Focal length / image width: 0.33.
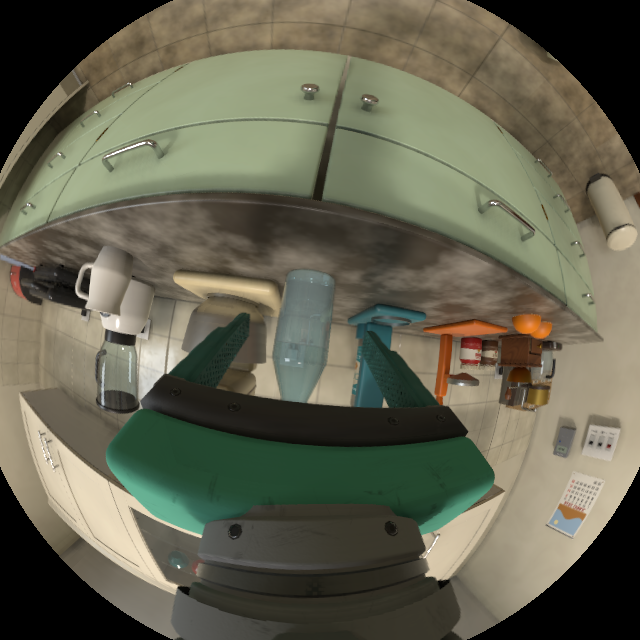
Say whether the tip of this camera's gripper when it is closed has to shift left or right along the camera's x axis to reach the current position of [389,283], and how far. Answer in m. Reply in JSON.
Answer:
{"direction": "right", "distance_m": 0.109}

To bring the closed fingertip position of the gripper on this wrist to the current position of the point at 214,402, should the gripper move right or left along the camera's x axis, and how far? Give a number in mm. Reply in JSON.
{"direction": "left", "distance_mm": 24}

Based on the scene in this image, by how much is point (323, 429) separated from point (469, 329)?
53.7 centimetres

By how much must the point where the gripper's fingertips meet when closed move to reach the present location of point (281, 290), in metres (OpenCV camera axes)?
(-0.062, -0.070, 0.195)

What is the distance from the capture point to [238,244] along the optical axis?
0.712ft

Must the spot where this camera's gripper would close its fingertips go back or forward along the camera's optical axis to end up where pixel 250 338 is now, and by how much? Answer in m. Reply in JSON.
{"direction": "forward", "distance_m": 0.148}

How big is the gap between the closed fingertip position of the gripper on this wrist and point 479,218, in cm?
28.1

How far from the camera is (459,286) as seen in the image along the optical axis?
0.239m

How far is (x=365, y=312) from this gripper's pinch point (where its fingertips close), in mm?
264

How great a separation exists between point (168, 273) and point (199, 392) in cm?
41.1

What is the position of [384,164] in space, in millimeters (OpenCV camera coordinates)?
(78, -189, 201)

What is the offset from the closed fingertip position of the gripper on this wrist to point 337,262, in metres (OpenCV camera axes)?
(0.033, -0.080, 0.032)

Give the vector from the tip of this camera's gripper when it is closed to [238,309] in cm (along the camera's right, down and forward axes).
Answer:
(-13.1, -3.2, 14.9)

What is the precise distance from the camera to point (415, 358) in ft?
2.577

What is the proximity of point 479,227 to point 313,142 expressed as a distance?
241mm

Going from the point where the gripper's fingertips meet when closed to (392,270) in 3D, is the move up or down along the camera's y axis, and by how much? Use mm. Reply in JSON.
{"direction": "up", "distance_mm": 72}

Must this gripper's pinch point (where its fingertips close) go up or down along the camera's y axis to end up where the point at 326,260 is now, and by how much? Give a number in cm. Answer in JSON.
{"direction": "up", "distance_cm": 8.2}

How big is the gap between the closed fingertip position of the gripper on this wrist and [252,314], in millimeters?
203

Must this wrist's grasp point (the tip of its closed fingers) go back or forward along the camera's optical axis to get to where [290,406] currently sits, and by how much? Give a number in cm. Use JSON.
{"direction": "back", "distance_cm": 13.5}

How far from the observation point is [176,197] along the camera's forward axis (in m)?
0.134
